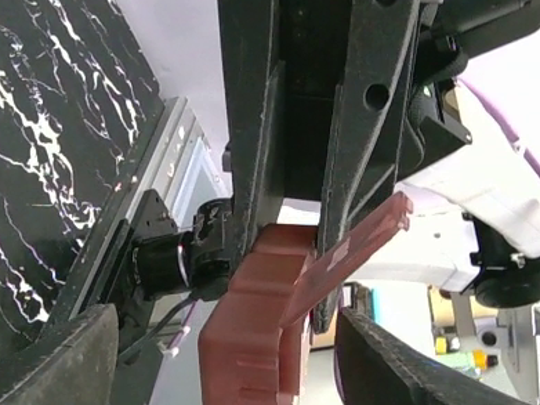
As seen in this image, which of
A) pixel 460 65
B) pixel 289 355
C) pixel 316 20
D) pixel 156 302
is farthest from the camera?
pixel 156 302

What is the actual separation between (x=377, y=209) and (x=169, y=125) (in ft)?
1.970

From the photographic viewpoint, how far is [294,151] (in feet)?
0.782

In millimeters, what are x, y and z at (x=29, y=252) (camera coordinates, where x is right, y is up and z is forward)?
(-190, -39, 413)

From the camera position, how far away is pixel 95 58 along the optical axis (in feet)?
1.868

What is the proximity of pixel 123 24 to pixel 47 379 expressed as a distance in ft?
2.025

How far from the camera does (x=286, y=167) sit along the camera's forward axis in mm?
244

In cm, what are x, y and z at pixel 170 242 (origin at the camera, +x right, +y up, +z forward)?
(-9.9, -4.0, 53.4)

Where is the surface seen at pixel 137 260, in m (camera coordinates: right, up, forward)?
(-0.134, -0.059, 0.536)

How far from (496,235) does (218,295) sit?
0.260 meters

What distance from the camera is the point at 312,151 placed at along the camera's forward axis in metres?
0.237

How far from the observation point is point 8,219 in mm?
400

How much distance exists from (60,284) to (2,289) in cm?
6.4

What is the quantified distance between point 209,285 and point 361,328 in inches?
14.86

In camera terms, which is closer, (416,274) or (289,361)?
(289,361)

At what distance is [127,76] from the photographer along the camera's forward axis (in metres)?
0.629

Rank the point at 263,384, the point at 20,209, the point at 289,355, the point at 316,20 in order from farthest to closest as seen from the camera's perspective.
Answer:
the point at 20,209, the point at 316,20, the point at 289,355, the point at 263,384

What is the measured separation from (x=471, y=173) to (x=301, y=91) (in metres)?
0.201

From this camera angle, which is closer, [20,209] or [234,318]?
[234,318]

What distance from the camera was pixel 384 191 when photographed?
0.767ft

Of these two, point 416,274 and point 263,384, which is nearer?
point 263,384

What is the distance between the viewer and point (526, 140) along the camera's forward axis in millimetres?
765

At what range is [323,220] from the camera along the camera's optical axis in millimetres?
184
